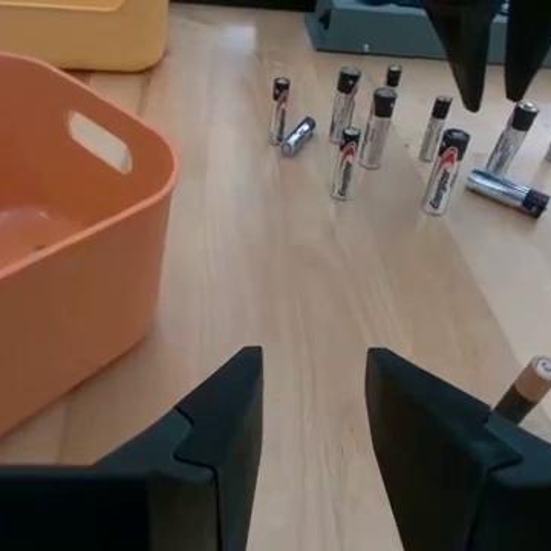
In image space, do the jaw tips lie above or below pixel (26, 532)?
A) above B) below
A)
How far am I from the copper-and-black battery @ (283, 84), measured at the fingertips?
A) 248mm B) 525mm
A)
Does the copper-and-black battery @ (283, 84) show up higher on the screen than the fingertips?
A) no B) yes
B)
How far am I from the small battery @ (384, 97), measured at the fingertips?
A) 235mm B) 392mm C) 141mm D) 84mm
A)
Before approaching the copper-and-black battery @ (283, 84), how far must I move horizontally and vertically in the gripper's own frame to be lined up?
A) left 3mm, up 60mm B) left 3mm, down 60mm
A)
